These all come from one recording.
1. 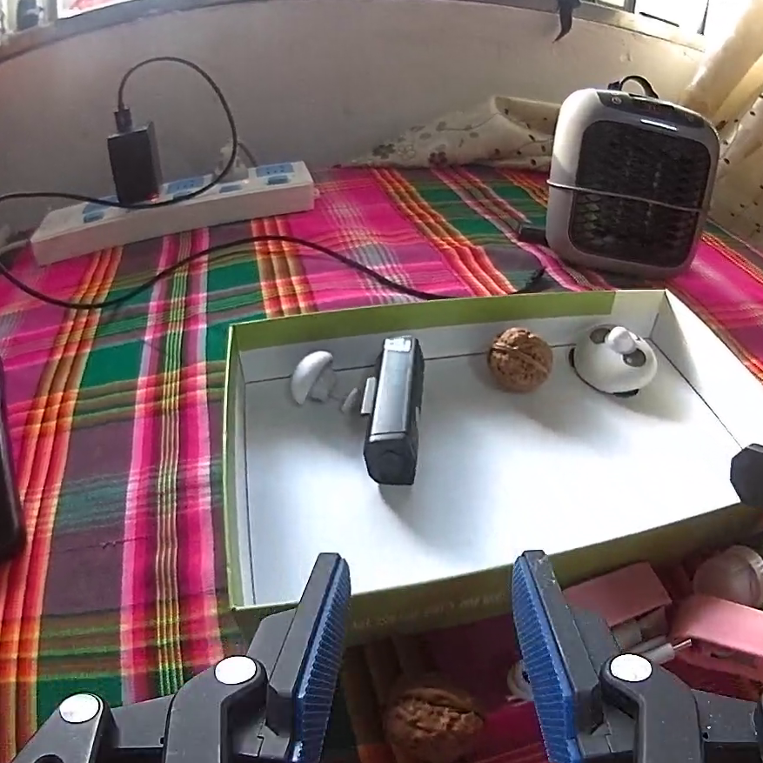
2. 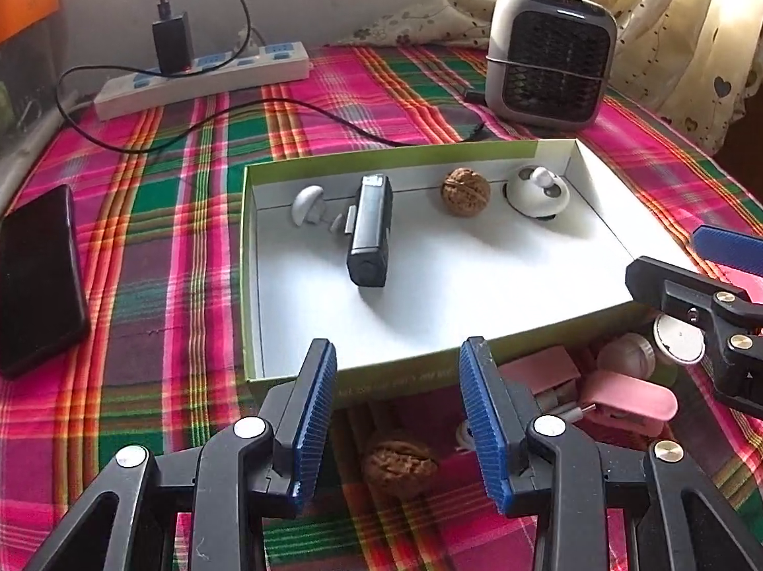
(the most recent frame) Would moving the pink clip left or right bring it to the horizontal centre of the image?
left
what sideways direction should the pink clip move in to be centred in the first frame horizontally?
left
